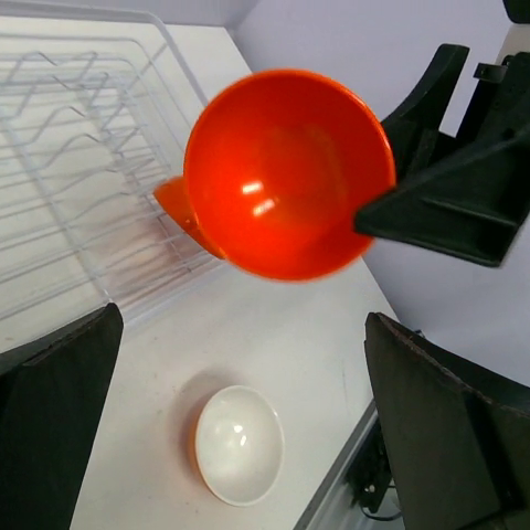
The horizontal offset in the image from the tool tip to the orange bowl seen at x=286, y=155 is 2.0 cm right.
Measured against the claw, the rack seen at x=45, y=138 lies left.
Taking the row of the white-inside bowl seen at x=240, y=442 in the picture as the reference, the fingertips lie above it.
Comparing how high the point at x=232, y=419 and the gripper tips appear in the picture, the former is lower.
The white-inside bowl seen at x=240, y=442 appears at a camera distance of 49.7 cm.
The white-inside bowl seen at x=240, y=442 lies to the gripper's left.
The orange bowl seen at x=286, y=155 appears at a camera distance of 25.5 cm.
